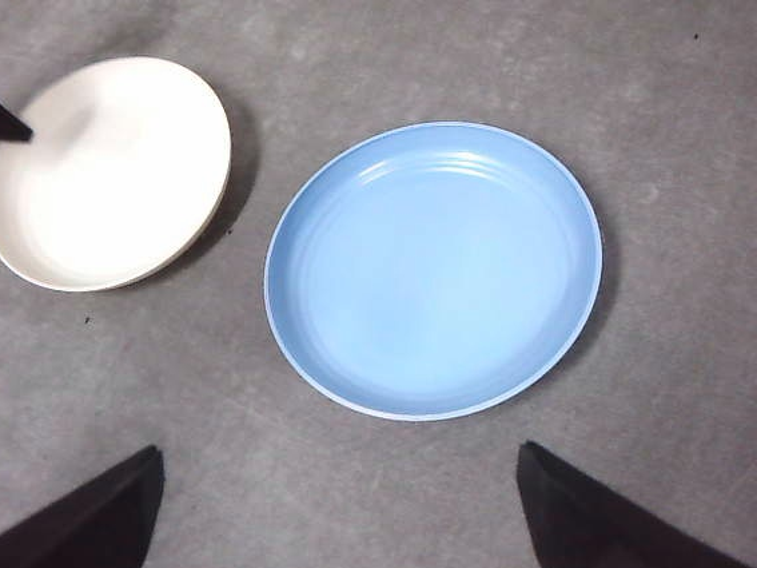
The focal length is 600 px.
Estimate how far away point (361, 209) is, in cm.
40.6
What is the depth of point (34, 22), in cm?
61.5
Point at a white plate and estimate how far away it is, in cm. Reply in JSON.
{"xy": [110, 174], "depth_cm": 48.9}
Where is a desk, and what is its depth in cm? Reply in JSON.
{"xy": [236, 507], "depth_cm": 35.5}
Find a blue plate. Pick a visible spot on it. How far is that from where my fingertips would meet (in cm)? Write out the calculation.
Where the fingertips would meet: pixel (345, 463), depth ≈ 12.3 cm
Blue plate: pixel (434, 266), depth ≈ 37.9 cm
Forward = object depth − fingertip depth = 37.9 − 12.3 = 25.6 cm
Right of the fingertips ≈ 5.8 cm
Down from the fingertips ≈ -6.3 cm
Straight-line distance = √(forward² + right² + down²) = √(25.6² + 5.8² + (-6.3)²) = 27.0 cm
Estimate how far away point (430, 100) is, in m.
0.439
